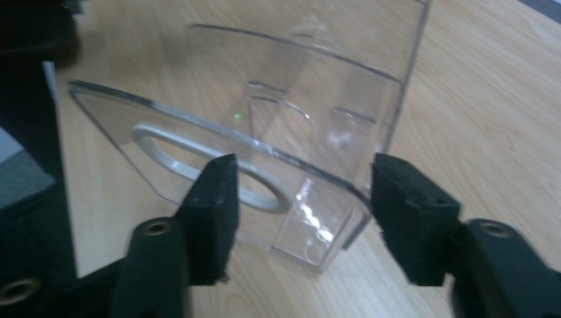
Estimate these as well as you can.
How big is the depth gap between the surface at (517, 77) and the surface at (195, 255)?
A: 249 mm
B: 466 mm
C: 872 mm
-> A: 249 mm
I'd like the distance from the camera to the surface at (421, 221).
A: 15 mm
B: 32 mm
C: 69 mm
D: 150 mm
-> C: 69 mm
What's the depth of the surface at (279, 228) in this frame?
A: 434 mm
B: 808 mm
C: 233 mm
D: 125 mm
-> C: 233 mm
